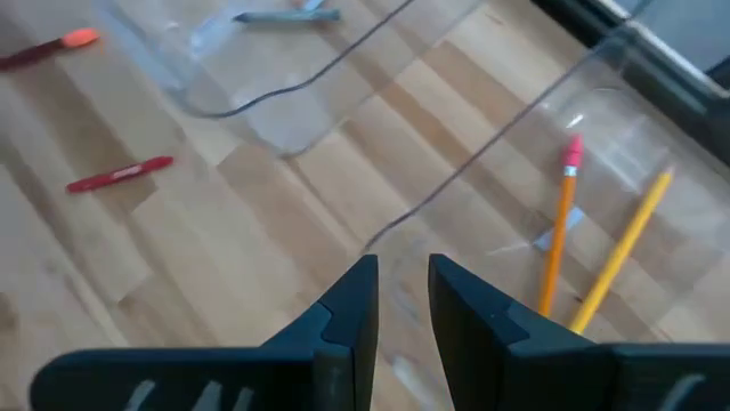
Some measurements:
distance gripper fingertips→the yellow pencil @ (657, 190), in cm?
24.8 centimetres
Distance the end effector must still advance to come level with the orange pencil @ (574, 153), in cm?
16.4 centimetres
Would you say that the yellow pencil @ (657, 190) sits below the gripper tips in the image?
no
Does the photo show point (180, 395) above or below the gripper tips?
below
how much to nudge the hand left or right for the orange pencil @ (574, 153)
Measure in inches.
right: 5.2 inches
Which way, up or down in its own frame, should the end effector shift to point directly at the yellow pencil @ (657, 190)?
down
